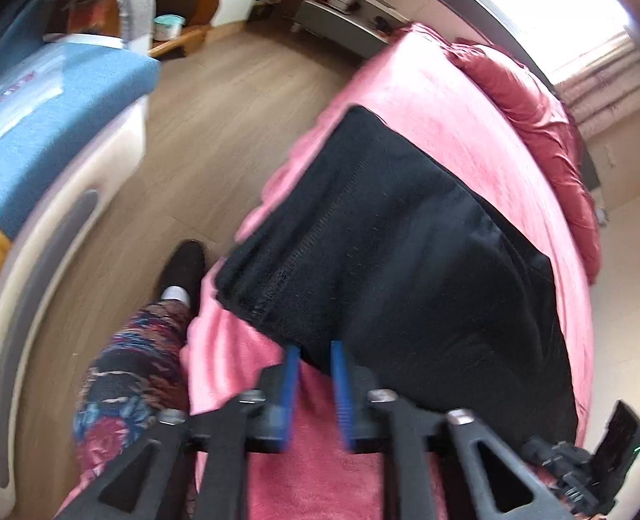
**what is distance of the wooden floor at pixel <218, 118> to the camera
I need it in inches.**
28.8 inches

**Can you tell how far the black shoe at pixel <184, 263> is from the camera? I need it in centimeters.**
52.2 centimeters

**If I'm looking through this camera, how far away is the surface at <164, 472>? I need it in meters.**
0.037 meters

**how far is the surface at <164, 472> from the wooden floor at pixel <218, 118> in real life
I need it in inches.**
36.2 inches

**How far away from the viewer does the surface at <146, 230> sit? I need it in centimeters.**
53.5 centimeters

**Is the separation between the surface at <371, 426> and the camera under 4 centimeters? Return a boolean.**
False

